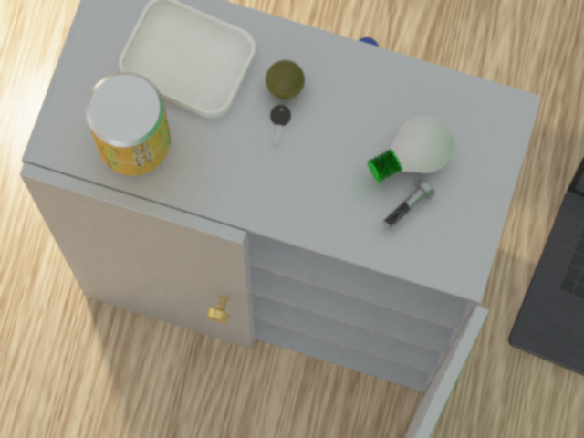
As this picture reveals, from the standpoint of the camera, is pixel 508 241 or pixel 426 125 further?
pixel 508 241

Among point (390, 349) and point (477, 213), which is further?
point (390, 349)

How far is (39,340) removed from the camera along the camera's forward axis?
7.564 feet

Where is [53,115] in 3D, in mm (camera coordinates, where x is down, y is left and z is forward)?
(-104, 240, 1738)

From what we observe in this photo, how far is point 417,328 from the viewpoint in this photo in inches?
78.70

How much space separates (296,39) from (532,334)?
0.711 m

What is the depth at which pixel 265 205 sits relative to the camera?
1.717 m

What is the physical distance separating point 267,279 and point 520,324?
0.449 m

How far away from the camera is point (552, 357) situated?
2.294 metres

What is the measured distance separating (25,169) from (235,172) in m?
0.210

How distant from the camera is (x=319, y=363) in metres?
2.302

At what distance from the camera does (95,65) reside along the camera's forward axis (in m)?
1.751

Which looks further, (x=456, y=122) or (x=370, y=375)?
(x=370, y=375)

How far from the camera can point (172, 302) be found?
215.1 cm

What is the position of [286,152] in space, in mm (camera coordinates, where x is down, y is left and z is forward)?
(-66, 6, 1731)

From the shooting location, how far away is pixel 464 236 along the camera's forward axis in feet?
5.615

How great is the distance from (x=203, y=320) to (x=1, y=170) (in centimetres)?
38.0

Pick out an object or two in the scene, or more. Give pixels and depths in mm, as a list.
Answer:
- ball (285,79): 1709 mm
- tray (189,56): 1751 mm
